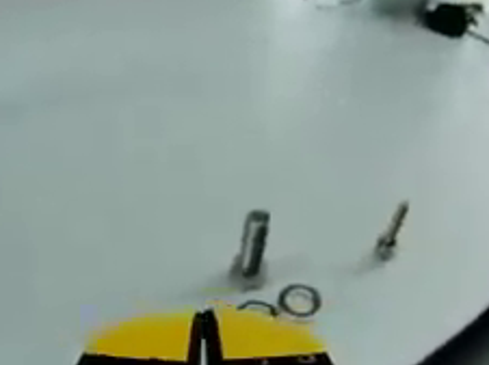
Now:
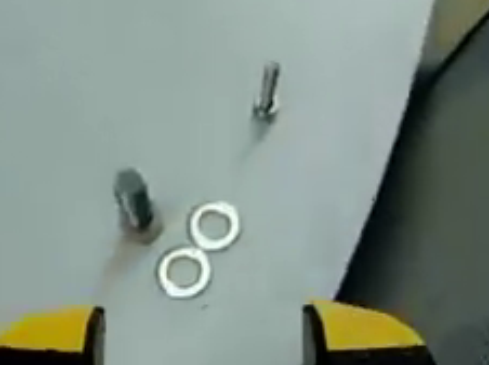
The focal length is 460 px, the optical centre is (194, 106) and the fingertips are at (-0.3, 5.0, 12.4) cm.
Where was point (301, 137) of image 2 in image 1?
[407, 278]
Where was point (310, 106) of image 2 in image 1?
[423, 260]
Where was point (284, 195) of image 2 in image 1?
[372, 310]
